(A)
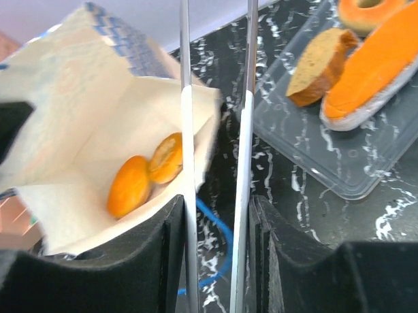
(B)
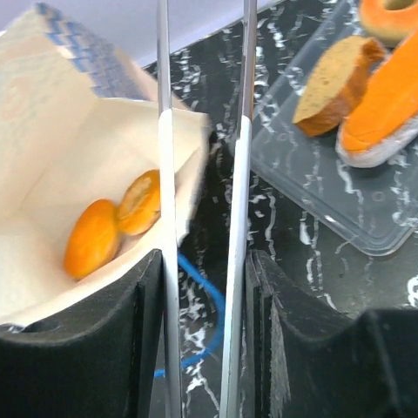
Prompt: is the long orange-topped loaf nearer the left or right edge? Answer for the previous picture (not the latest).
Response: right

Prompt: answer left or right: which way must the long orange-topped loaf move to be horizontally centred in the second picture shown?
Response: left

